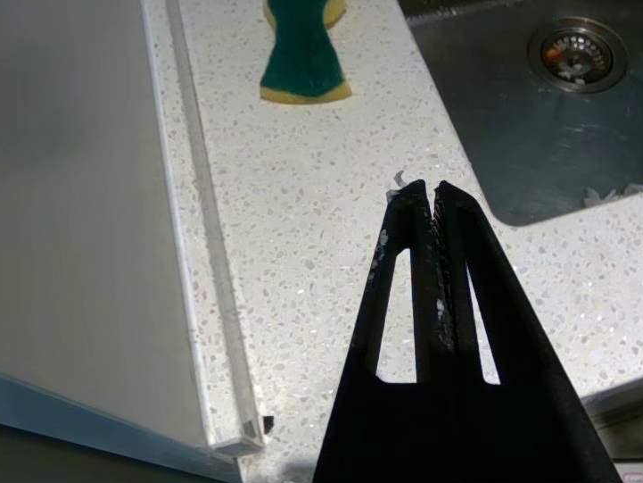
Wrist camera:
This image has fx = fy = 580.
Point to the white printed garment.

I can't find the white printed garment in this picture.

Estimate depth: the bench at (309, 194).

roughly 34.9 cm

